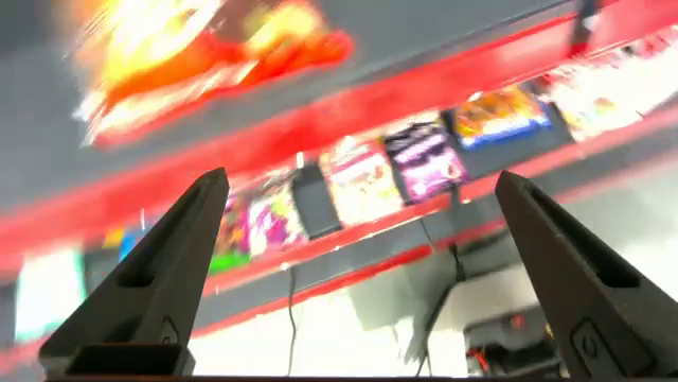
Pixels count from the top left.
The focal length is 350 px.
Q1. what is distance between the point at (346, 177) and the point at (247, 326)
Measure in mm. Just the number.
A1. 663

Q2. What's the distance to the point at (346, 177) from the camera position? Measure in mm. Just the number.
A2. 628

Q3. If I'm looking through this camera, how far away is the point at (287, 322)? Measure in mm. Just the number.
A3. 1049

Q4. Estimate the distance between the camera and the point at (341, 266). Measure in mm. Just the number.
A4. 994

Q5. Along the viewing direction, how far away is the point at (59, 305)? Measure in mm. Just the number.
A5. 639

Q6. Of the two, the point at (407, 61) and the point at (247, 326), which is closest to the camera?
A6. point at (407, 61)

Q7. what depth is the point at (445, 252) at
Measure in mm. Just the number.
A7. 1068

Q8. Could you tell me how far apart the point at (445, 252) and the point at (407, 61) really are? Measure in mm. Just the number.
A8. 916

